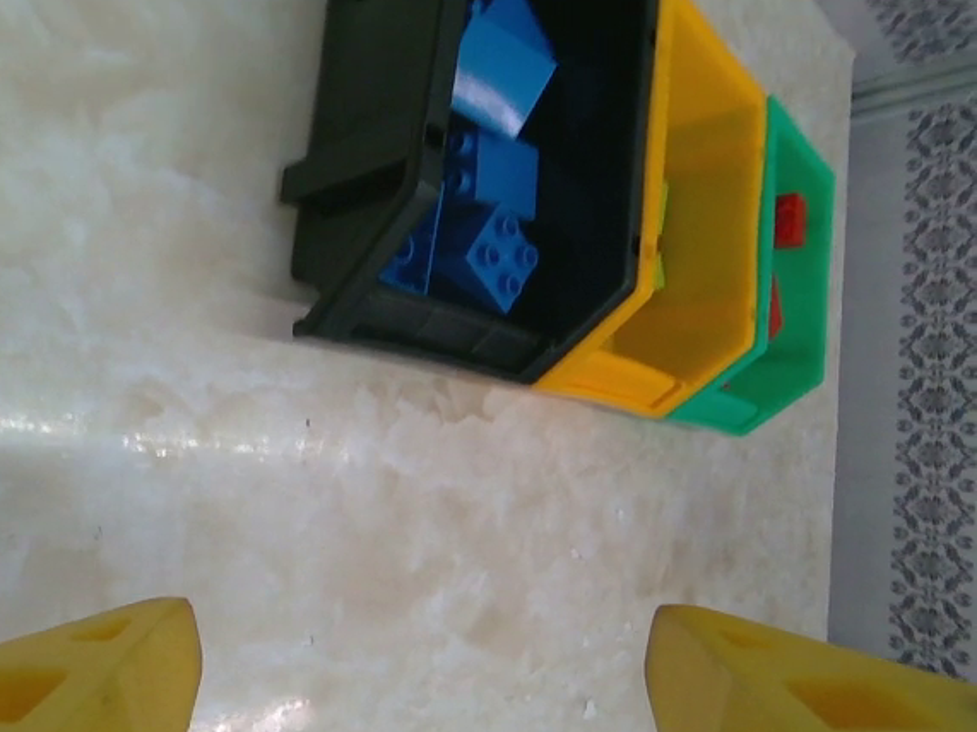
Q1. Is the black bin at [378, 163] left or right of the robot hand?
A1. left

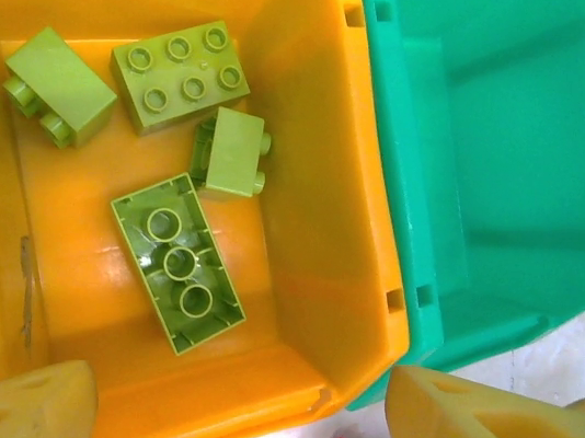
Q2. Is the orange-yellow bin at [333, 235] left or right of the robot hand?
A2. right

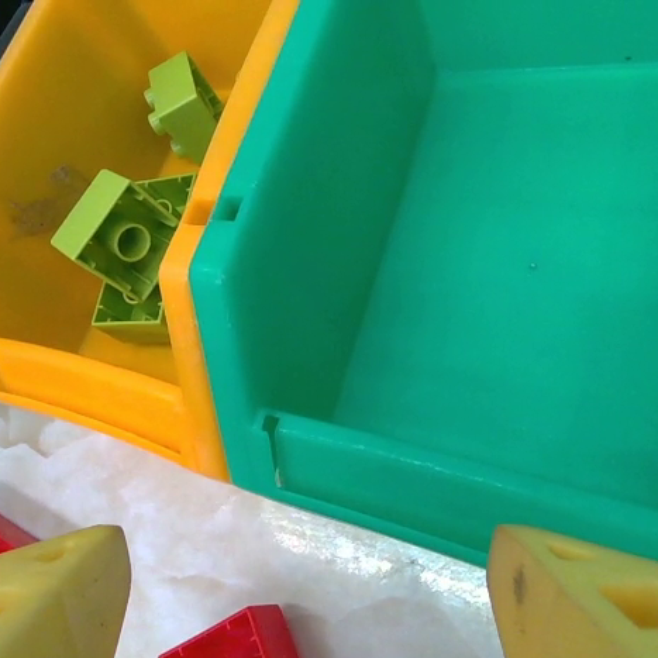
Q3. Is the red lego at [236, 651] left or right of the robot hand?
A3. left

